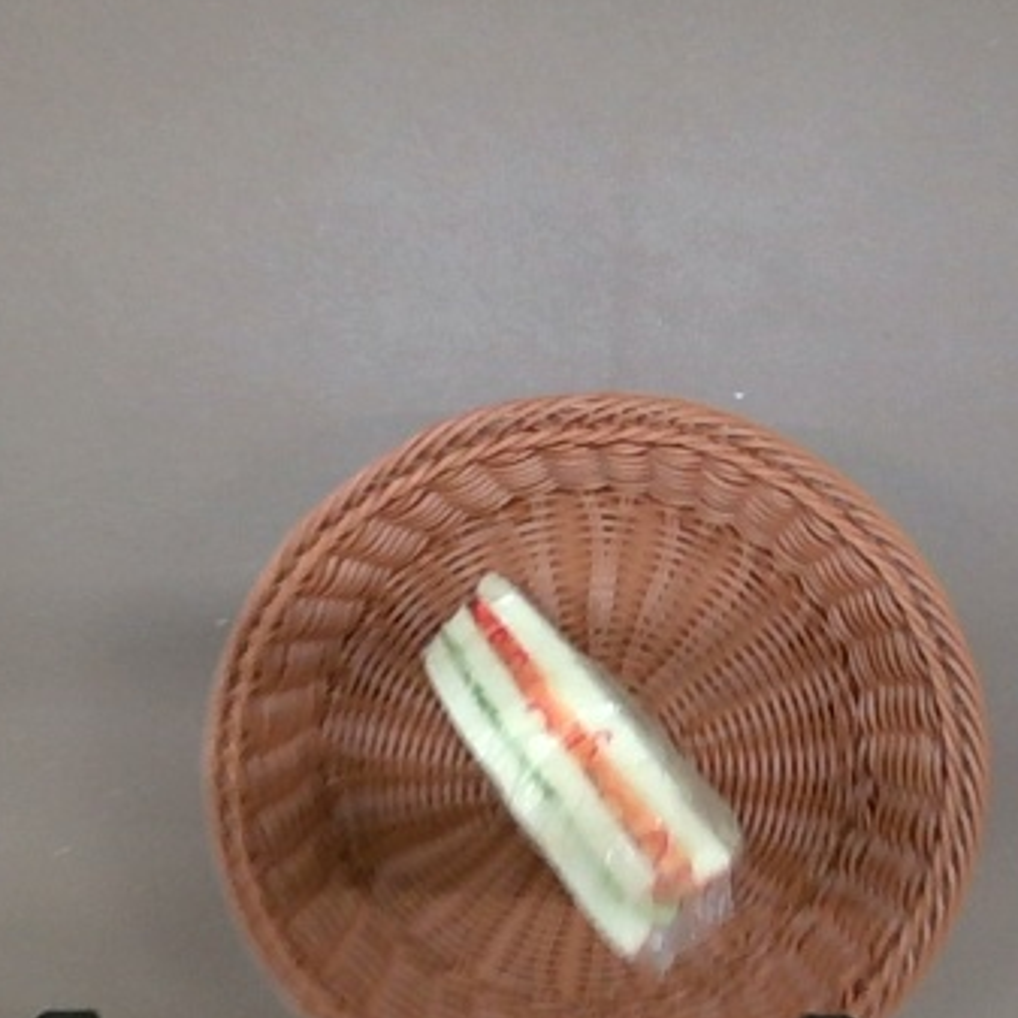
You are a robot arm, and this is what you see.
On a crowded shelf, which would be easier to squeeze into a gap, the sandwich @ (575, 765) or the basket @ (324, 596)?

the sandwich

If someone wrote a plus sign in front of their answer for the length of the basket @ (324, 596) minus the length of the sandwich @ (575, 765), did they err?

no

